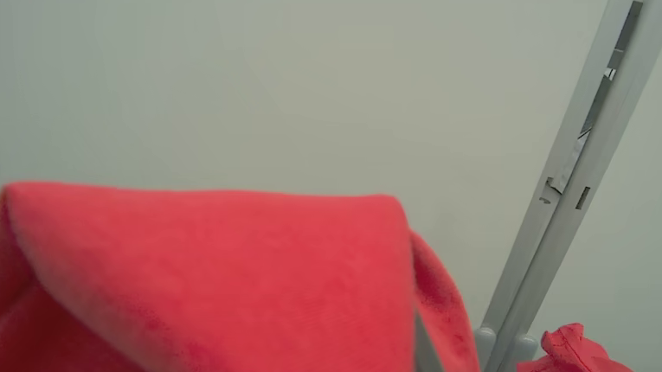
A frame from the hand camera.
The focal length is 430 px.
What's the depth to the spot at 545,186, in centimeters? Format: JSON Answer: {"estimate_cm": 60.1}
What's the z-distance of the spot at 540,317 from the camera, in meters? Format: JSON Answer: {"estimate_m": 0.662}
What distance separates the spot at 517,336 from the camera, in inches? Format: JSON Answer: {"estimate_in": 26.4}
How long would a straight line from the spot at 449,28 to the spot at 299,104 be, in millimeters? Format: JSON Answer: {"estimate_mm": 214}
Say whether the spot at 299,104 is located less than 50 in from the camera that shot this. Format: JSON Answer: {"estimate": true}
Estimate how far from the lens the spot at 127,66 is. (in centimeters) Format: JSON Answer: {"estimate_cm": 57.5}
